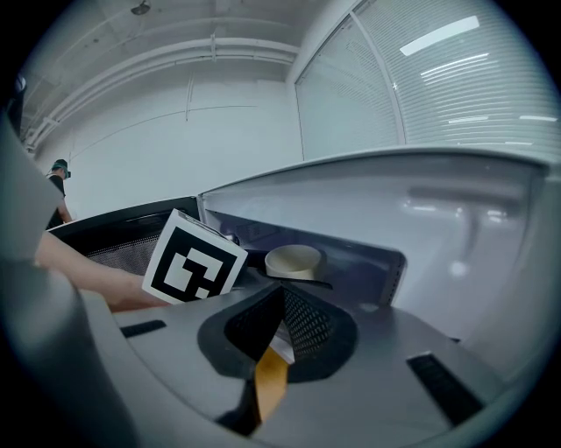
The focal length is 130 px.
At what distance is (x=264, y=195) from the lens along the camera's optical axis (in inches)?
3.21

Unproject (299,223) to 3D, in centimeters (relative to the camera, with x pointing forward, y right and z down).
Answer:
(6.8, 0.9, 0.1)

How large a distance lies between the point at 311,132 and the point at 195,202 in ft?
4.71

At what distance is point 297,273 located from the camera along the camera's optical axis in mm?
156

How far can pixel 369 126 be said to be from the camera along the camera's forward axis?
0.64 metres

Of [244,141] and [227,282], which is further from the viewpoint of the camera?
[244,141]

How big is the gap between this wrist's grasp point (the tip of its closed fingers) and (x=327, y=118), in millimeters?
1361

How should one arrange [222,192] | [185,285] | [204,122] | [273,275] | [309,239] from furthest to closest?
[204,122] > [309,239] > [273,275] > [222,192] > [185,285]

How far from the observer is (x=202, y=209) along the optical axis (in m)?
0.24

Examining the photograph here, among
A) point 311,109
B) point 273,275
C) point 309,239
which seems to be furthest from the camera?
point 311,109

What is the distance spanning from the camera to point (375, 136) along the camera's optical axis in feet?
2.06

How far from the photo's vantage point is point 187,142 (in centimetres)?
128.0

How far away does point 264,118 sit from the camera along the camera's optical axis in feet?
4.94

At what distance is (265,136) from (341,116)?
1.03 m

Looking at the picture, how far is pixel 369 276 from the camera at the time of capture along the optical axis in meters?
0.25

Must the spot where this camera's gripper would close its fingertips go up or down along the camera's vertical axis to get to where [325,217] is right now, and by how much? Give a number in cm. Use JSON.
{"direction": "up", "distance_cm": 5.4}

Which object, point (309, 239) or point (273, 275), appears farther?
point (309, 239)

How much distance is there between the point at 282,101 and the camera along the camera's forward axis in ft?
4.99

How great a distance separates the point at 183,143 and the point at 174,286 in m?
1.92

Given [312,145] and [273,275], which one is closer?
[273,275]

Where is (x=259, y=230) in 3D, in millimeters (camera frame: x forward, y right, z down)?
(369, -65, 28)

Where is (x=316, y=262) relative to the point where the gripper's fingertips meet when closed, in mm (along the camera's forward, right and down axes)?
(65, 53, 4)

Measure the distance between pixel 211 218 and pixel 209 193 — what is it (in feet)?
0.26

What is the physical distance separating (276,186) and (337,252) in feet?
1.14

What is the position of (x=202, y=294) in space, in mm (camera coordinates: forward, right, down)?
(90, -65, 60)

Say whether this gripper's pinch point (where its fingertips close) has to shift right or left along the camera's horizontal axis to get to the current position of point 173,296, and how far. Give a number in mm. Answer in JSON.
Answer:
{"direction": "left", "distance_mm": 79}

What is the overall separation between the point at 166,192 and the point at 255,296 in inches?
73.49
